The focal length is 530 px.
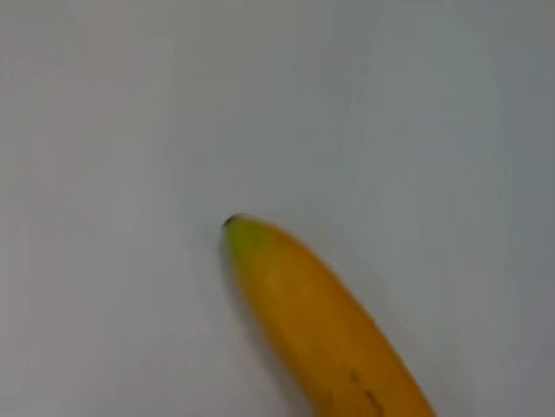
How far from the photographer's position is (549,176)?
0.273 meters

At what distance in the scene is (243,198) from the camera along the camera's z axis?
0.234 m

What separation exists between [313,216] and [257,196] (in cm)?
2.6

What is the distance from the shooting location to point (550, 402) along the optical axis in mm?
222

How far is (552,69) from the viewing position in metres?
0.305

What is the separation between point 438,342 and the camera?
0.732 feet

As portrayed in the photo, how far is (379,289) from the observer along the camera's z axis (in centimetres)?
22.8

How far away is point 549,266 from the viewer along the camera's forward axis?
25.1cm

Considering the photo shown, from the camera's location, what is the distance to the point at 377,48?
0.288m

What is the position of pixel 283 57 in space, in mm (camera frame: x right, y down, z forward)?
(6, -79, 273)

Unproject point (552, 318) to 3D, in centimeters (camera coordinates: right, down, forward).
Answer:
(12.6, 4.8, 23.9)

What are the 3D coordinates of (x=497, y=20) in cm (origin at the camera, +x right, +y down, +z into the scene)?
(13.3, -11.2, 31.5)

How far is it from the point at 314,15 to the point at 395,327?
0.172 metres

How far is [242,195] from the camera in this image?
23.4 cm
